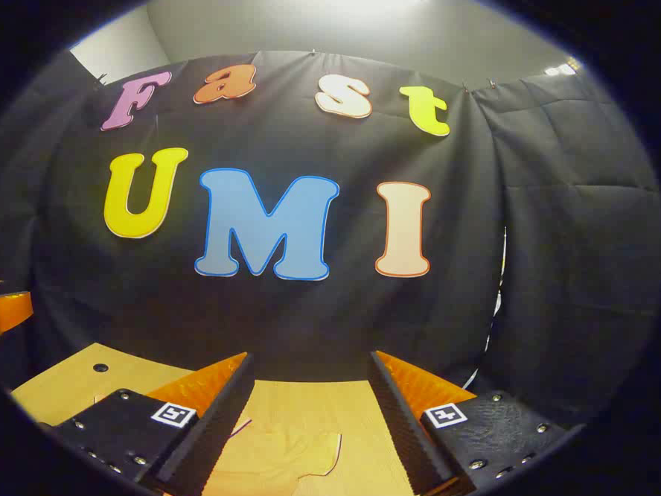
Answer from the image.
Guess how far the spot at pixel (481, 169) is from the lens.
It's about 66.8 centimetres away.

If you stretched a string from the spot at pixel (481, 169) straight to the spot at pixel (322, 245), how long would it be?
I'd say 63.0 centimetres.

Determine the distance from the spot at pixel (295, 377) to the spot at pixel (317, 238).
My estimate is 47.5 centimetres.

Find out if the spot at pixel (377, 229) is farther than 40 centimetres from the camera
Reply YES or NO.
YES

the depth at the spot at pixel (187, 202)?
Depth: 55.6 centimetres.

